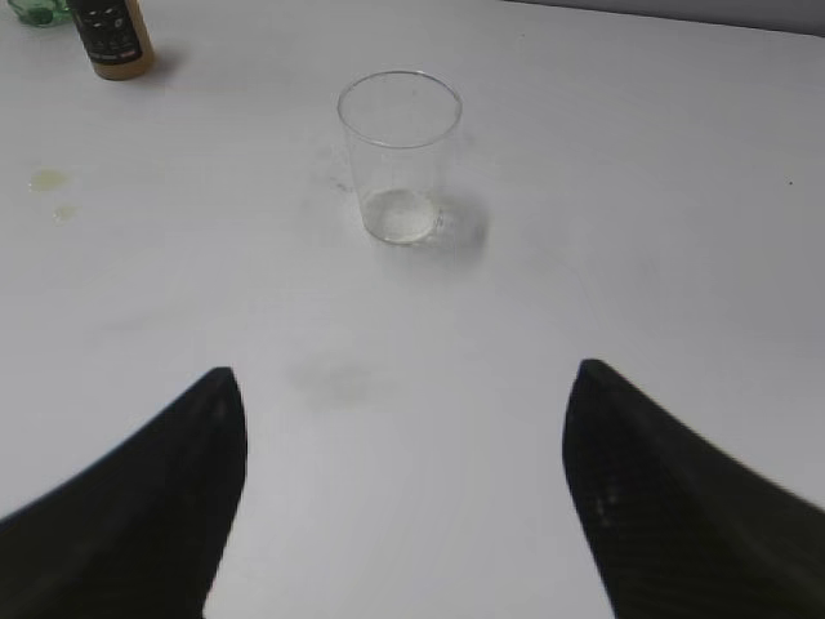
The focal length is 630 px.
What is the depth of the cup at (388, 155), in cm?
39.5
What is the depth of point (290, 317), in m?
0.383
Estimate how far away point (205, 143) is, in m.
0.480
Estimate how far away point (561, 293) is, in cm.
39.7
